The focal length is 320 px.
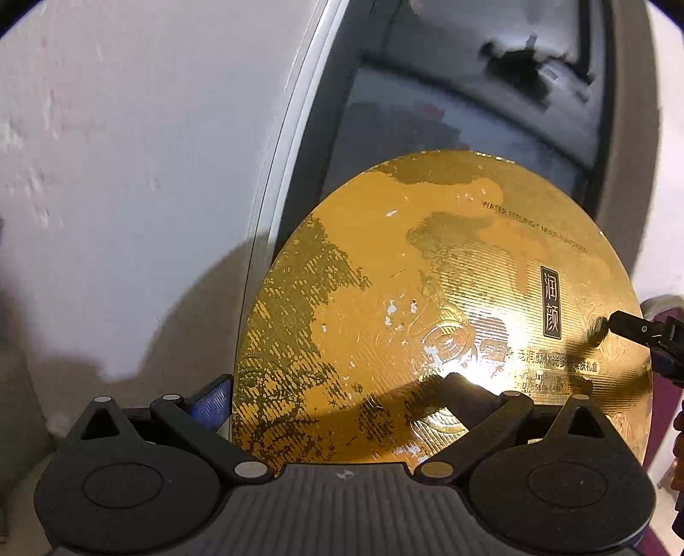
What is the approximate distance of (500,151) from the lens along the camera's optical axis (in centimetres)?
41.5

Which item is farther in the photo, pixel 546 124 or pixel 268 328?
pixel 546 124

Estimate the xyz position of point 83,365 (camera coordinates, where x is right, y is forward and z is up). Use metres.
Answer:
(-0.323, 0.288, -0.079)

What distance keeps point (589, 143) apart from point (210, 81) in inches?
22.81

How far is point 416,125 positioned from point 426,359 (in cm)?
38.5

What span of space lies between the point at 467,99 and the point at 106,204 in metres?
0.48

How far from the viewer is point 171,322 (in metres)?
0.29

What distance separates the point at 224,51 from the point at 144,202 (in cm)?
17.0

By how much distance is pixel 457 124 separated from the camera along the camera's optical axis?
0.40 meters

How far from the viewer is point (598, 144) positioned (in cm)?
37.9

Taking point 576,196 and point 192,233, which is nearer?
point 192,233

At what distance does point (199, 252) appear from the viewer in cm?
26.7

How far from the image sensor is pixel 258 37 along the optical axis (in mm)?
226

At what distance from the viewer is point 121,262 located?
0.26 meters

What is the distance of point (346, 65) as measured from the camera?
35.5cm

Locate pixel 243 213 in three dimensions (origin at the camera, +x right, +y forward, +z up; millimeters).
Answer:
(-92, 268, 78)

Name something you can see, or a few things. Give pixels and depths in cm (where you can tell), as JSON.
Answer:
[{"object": "white plastered wall", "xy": [128, 170], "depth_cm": 22.9}, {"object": "round gold embossed box", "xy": [427, 321]}]
